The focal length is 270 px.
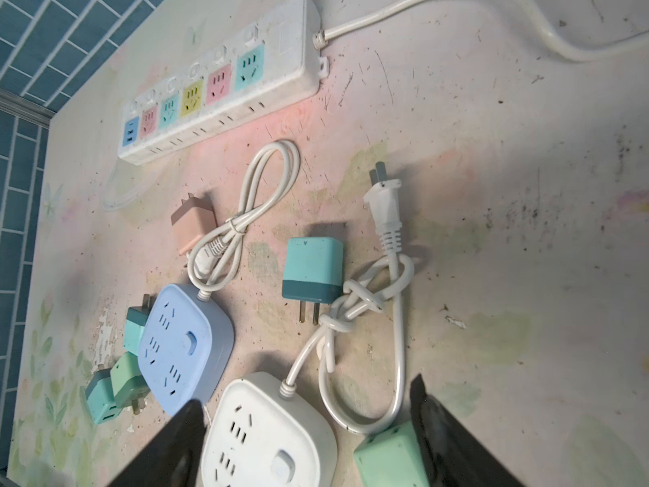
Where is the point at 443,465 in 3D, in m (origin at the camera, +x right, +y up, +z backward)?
(0.034, -0.060, -0.080)

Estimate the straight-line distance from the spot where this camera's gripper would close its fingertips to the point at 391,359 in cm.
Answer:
11.3

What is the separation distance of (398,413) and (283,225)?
16.6 centimetres

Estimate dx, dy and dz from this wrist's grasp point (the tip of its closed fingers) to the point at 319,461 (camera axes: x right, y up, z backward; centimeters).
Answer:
(0.3, -7.7, -7.9)

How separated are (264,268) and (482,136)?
0.196 meters

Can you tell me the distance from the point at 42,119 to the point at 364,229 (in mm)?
852

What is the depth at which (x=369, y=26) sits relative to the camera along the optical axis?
0.803ft

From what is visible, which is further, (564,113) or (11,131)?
(11,131)

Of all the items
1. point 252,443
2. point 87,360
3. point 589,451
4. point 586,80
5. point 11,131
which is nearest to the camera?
point 589,451

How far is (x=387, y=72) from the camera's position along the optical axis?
22.9 cm

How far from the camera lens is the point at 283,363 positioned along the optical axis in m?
0.229

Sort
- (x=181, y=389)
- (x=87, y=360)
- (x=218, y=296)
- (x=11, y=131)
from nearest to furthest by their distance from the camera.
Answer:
(x=181, y=389) < (x=218, y=296) < (x=87, y=360) < (x=11, y=131)

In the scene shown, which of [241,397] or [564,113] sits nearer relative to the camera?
[564,113]

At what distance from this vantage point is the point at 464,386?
17.1 cm

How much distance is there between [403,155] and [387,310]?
0.353ft

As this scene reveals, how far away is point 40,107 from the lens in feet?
2.000

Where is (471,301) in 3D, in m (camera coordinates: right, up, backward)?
(0.090, -0.034, -0.177)

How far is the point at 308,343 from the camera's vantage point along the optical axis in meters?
0.203

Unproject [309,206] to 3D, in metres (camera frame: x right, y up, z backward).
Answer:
(-0.014, 0.030, -0.245)

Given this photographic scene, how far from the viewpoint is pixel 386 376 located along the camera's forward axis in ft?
0.625

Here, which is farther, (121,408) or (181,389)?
(121,408)

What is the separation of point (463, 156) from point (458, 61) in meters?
0.066

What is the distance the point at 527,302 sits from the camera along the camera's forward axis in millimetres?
165

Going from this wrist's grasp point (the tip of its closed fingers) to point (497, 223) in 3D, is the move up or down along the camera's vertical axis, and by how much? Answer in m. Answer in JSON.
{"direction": "up", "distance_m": 0.065}

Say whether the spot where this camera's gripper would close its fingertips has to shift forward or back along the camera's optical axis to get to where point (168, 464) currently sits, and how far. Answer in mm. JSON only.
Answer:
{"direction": "back", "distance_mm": 23}

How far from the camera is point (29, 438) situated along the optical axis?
46.8cm

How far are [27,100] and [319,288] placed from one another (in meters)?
0.863
